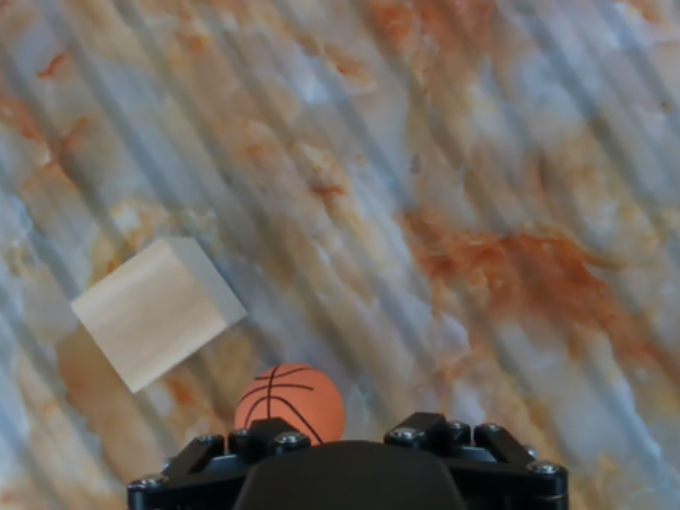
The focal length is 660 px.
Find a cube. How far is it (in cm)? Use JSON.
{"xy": [157, 310], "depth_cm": 34.5}
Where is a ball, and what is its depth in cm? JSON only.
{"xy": [293, 393], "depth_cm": 35.1}
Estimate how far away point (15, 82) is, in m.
0.408
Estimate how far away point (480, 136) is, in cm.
39.8
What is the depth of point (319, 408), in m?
0.353
